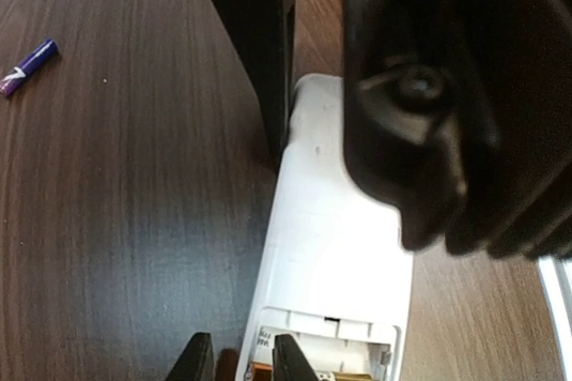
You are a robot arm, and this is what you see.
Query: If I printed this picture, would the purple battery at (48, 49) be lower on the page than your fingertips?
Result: no
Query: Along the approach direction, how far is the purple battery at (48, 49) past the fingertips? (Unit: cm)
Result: around 13 centimetres
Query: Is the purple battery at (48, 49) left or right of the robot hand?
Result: left
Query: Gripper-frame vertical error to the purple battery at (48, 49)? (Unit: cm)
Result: 7 centimetres up
